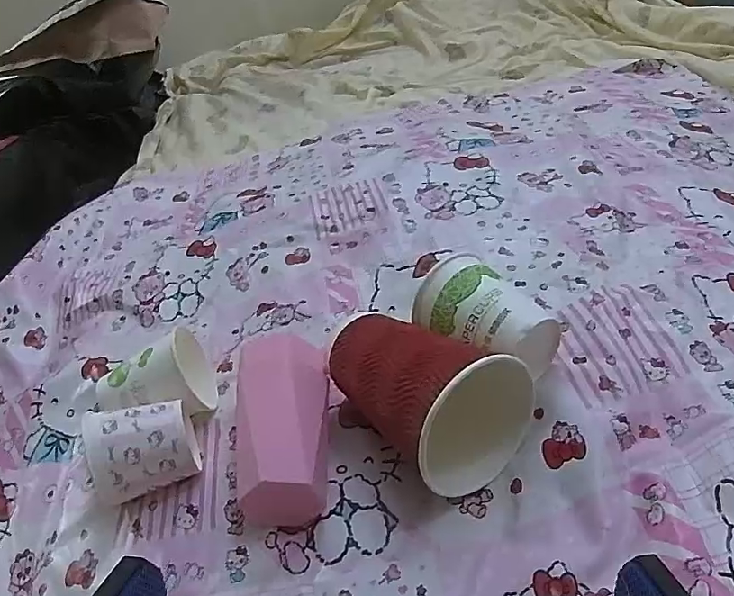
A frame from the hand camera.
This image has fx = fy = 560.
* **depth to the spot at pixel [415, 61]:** 119.6 centimeters
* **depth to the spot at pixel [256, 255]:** 59.1 centimeters
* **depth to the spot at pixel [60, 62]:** 109.6 centimeters
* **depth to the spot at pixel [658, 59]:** 83.0 centimeters
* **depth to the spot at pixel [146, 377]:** 38.2 centimeters
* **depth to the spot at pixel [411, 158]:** 67.9 centimeters
